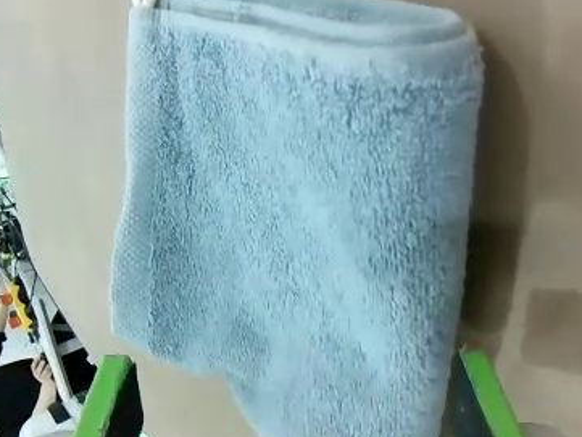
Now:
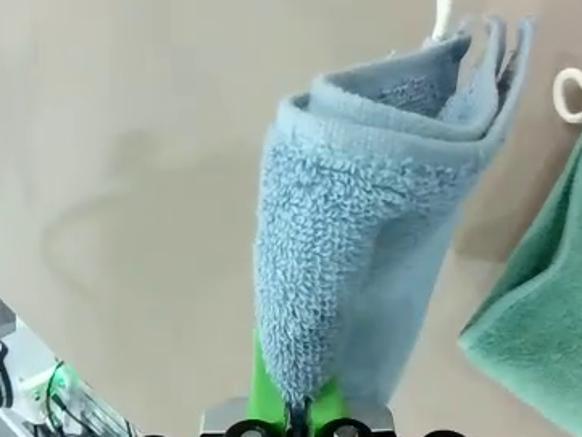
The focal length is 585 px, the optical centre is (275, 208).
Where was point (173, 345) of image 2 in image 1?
out of view
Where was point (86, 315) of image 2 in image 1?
[176, 433]
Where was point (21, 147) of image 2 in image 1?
[73, 195]
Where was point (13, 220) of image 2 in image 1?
[83, 282]
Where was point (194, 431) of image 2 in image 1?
out of view
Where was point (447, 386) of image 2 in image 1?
out of view
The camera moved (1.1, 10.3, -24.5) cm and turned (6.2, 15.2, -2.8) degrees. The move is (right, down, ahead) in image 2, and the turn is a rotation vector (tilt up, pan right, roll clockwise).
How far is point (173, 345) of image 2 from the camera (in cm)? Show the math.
Match in image 1: out of view, so can't triangulate
Depth: about 53.9 cm
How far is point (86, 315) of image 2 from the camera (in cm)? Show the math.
Match in image 1: (176, 433)
Lens distortion: too large to triangulate
Depth: about 64.0 cm
